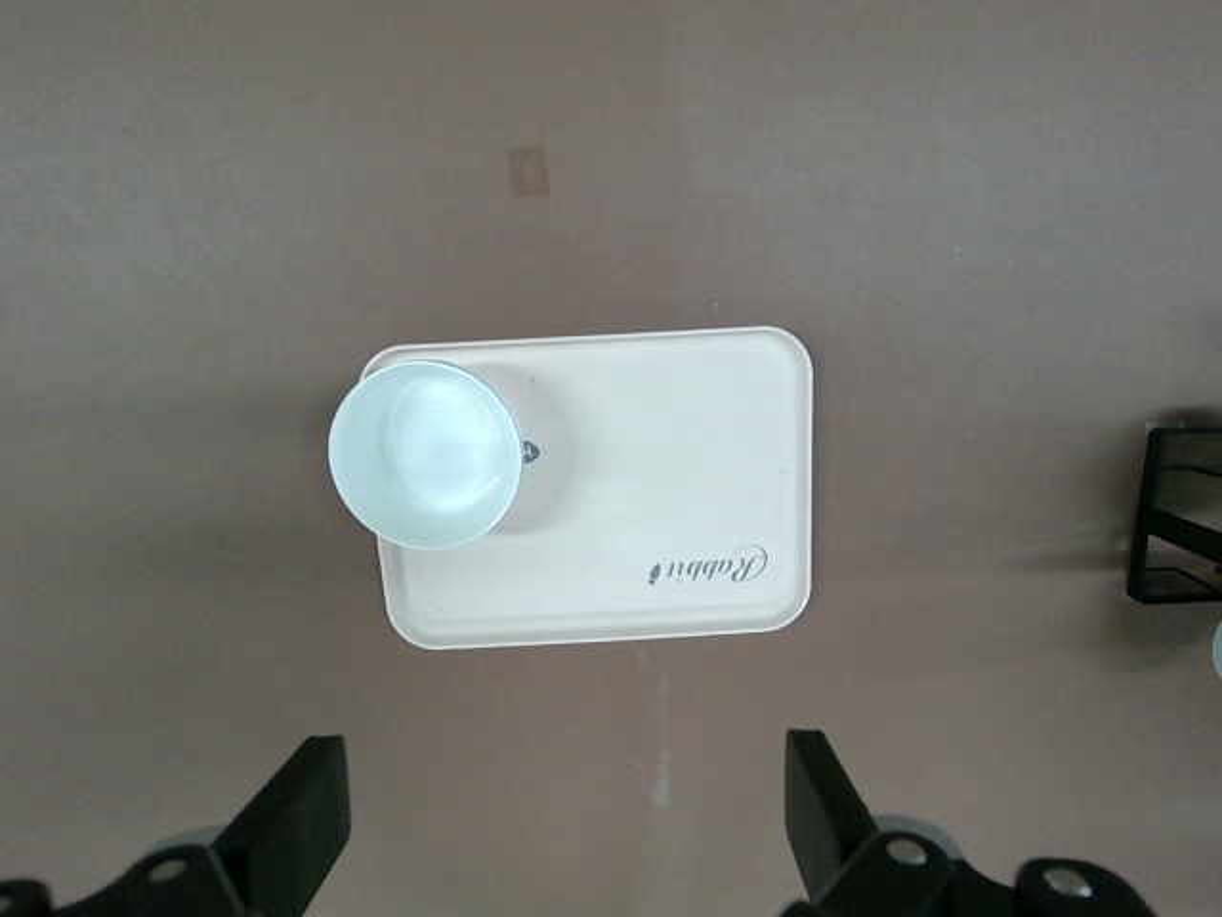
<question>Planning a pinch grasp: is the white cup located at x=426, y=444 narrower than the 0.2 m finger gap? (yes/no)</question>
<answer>yes</answer>
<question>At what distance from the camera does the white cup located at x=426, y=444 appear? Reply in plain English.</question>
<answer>Maybe 0.495 m.</answer>
